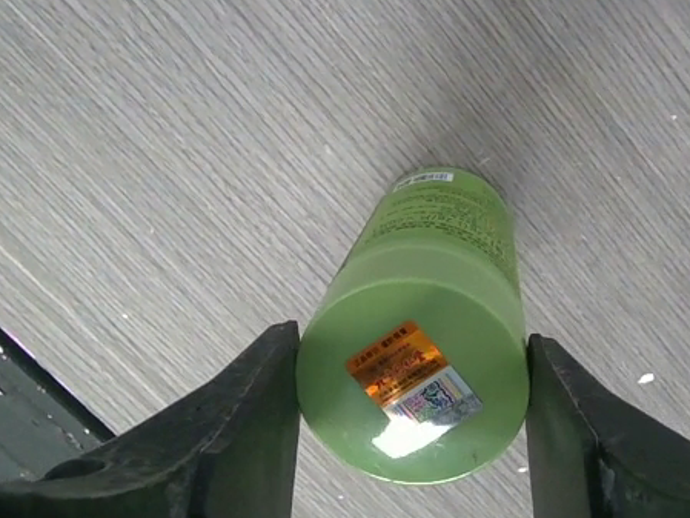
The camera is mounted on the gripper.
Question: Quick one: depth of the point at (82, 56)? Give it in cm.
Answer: About 24.1 centimetres

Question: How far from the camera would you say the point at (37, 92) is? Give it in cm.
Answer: About 24.9 centimetres

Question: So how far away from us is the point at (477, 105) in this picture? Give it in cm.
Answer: About 21.7 centimetres

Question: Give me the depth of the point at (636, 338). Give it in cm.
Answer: About 23.1 centimetres

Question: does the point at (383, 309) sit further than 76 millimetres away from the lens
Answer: Yes

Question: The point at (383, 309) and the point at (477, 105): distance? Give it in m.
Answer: About 0.112 metres

